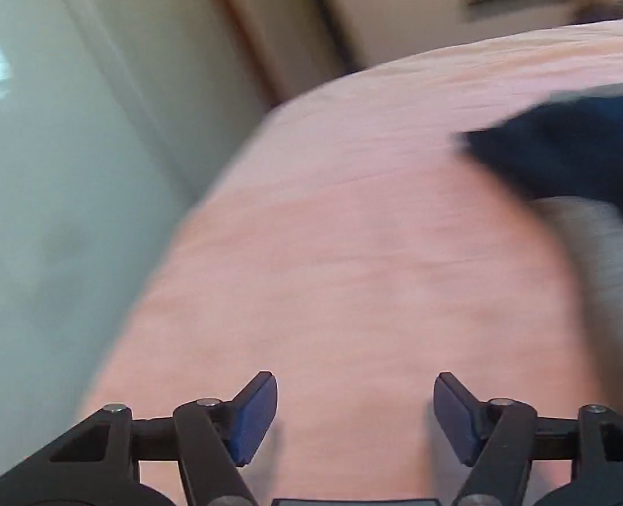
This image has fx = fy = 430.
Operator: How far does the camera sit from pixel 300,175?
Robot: 404 millimetres, roughly.
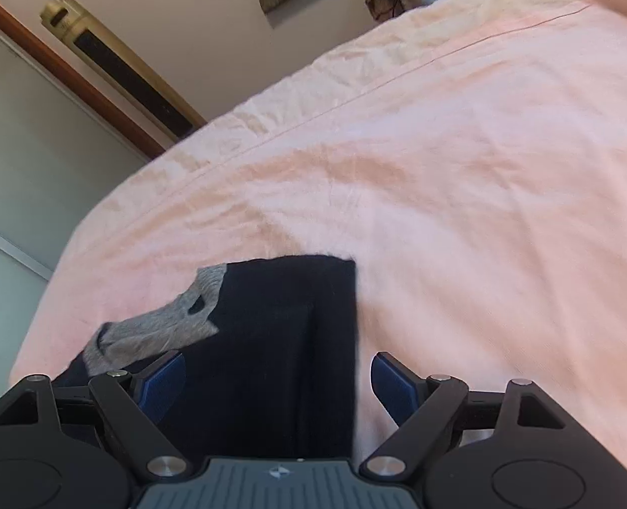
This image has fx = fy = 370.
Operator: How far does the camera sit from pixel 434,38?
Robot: 314 millimetres, roughly.
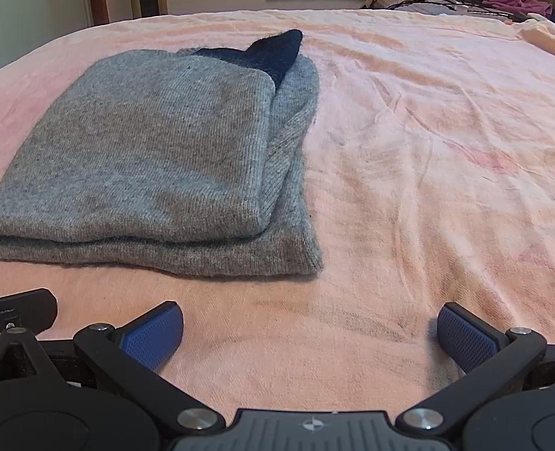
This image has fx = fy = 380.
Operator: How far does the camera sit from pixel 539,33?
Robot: 490 millimetres, roughly.
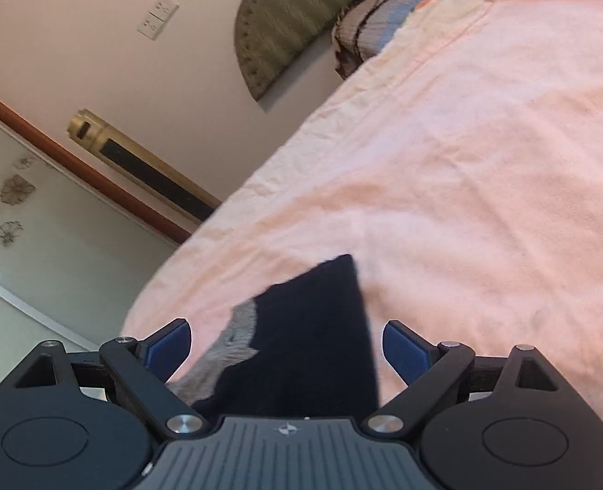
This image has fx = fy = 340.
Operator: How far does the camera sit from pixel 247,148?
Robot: 1293 millimetres, roughly.
